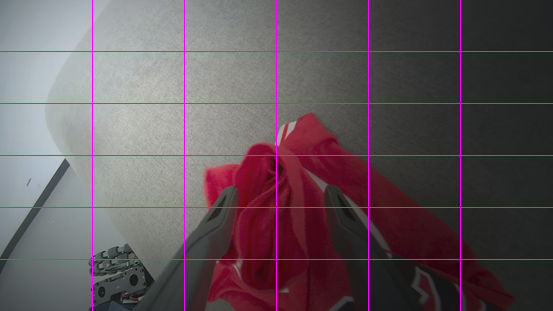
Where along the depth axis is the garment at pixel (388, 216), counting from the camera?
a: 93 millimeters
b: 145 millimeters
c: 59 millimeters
b
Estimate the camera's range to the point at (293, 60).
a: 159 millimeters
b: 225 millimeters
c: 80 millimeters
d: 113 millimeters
b
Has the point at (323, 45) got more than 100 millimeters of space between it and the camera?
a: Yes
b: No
a
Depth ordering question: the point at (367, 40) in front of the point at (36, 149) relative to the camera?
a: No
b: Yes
b
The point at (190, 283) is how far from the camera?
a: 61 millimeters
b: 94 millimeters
a
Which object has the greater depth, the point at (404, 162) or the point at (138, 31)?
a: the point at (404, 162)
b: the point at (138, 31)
b
